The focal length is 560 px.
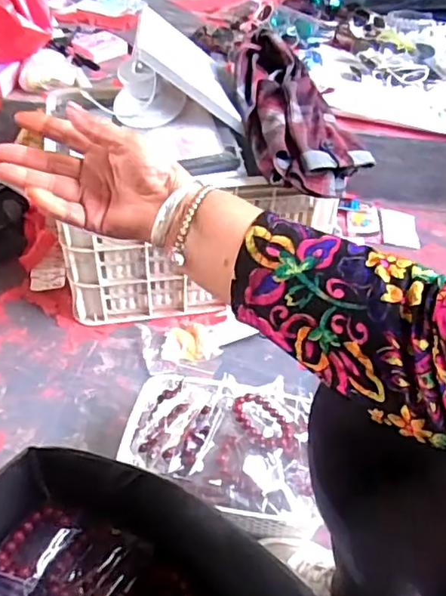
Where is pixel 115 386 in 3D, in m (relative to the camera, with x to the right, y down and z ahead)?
(-0.180, 0.150, 0.968)

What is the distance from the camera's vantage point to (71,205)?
0.44 metres

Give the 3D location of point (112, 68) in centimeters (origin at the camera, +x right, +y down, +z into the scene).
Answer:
(-28.4, -60.1, 146.6)

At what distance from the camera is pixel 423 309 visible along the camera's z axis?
1.158 feet

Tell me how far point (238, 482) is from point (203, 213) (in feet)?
1.44

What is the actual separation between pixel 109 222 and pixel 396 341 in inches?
9.27

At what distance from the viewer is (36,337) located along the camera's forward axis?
1.05 m

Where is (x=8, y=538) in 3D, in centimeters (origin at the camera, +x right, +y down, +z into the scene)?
(-25.2, 28.5, 68.1)

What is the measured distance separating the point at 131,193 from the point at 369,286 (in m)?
0.20

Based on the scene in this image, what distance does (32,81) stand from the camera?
4.356ft

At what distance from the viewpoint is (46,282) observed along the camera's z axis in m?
1.13

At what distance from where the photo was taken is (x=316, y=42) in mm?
1604

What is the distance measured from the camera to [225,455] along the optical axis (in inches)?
29.36

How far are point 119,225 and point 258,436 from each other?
408 millimetres

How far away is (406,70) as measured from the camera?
4.842ft

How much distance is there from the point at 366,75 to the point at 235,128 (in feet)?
2.31

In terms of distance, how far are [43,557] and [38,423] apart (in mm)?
290

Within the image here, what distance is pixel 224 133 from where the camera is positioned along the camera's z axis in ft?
3.06
